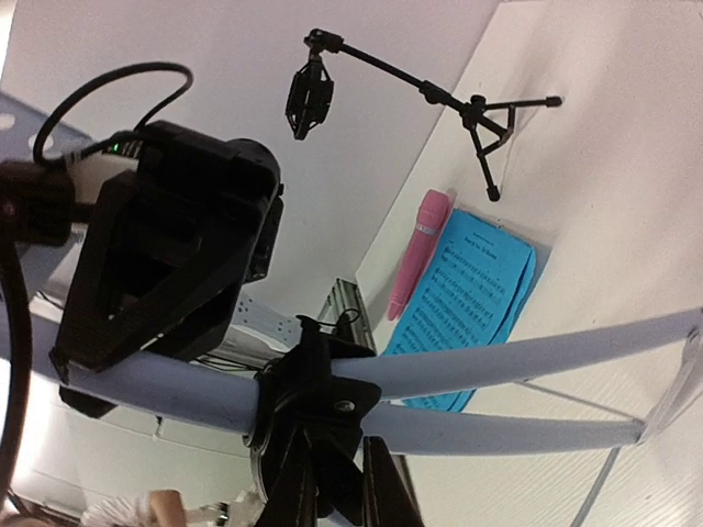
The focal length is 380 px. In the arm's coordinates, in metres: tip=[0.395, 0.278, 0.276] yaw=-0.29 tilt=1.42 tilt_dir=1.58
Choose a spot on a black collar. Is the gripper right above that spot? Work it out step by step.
Black collar: at (312, 400)
Where the gripper would land: (341, 456)
Offset right in the image ~ 0.001 m
Offset up in the image ~ 0.016 m
Image right, in the arm's axes = (cos(yaw), sin(yaw)) = (cos(-0.29), sin(-0.29)) = (0.958, -0.286)
Image up, in the arm's axes = (-sin(yaw), cos(yaw)) = (0.286, 0.958)
Move = offset right * image right + offset up * image up = 0.001 * (0.958, -0.286) + 0.016 * (0.286, 0.958) = (0.006, 0.015) m
Goal = tip + move = (0.395, 0.278) + (0.006, 0.015) = (0.401, 0.293) m
Distance to move = sqrt(0.006**2 + 0.015**2) = 0.016 m
Lined up (within 0.02 m)? 0.016 < 0.02, so yes
